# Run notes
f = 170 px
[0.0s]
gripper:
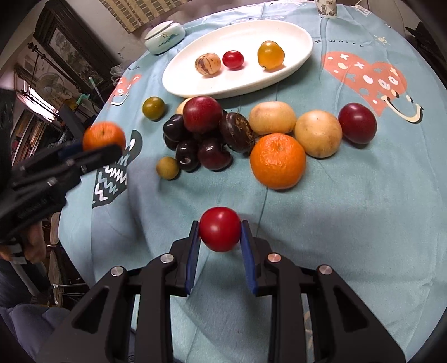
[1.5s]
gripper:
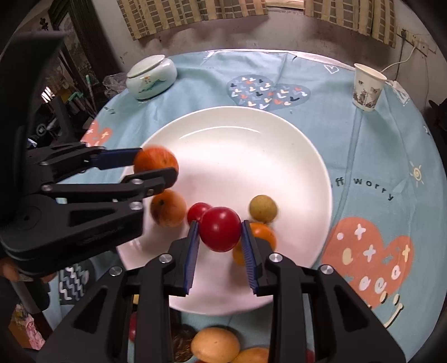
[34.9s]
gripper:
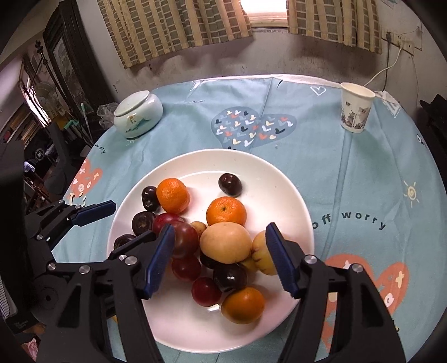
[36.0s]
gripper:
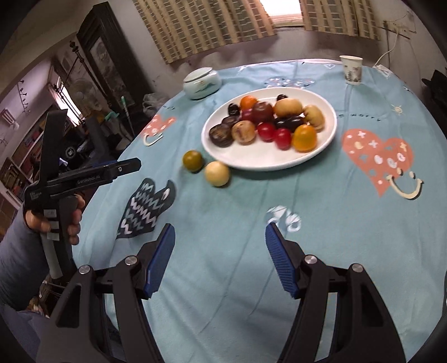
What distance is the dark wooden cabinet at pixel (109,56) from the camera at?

The depth is 101.1 cm.

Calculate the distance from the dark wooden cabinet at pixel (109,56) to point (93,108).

It comes to 108.5 cm.

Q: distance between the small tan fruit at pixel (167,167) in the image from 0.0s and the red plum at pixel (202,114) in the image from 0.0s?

It's about 7.2 cm.

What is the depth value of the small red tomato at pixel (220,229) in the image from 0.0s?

10.9 cm, roughly.

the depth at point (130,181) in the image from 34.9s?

Close to 29.4 cm.

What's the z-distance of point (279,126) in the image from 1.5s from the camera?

Somewhere near 20.4 cm.

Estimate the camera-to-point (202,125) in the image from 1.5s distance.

Approximately 24.2 cm.

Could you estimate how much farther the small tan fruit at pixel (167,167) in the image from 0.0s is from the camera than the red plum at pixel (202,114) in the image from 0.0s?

My estimate is 3.8 cm.

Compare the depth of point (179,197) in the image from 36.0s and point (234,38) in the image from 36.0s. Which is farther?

point (234,38) in the image from 36.0s

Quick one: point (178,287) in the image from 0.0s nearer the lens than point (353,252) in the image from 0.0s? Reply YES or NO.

YES

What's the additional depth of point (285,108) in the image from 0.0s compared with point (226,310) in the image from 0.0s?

That's about 2.2 cm.

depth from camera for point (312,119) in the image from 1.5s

I'd say 23.8 cm.

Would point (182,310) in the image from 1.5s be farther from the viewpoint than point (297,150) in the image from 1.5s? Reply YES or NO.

NO

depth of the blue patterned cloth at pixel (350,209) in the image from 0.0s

About 11.4 cm from the camera.

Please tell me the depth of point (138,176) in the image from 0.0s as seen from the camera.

Approximately 21.8 cm.

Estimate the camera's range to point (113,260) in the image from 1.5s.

Point (113,260) in the image from 1.5s sits about 18.7 cm away.

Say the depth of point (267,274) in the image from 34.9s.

Roughly 13.7 cm.

